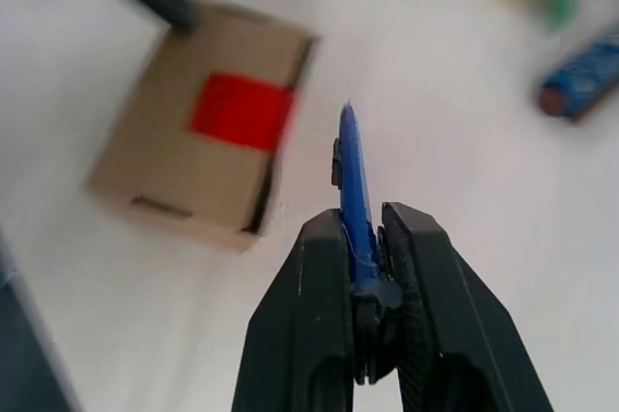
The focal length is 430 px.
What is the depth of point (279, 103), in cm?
26.4
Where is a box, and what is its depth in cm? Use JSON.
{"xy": [210, 121], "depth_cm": 25.4}
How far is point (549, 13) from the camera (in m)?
0.391
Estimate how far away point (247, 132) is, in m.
0.255
